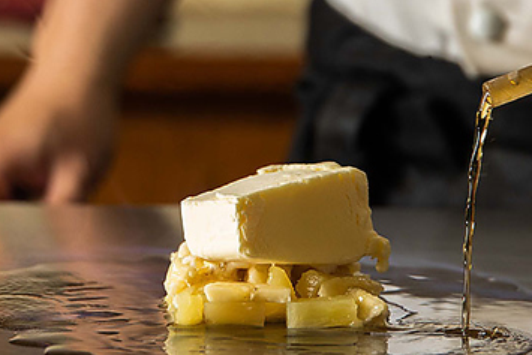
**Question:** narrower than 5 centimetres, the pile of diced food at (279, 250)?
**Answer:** no

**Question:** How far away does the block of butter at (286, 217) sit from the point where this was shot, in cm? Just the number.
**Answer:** 82.0

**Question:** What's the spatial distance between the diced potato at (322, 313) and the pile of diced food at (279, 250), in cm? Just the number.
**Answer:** 3.5

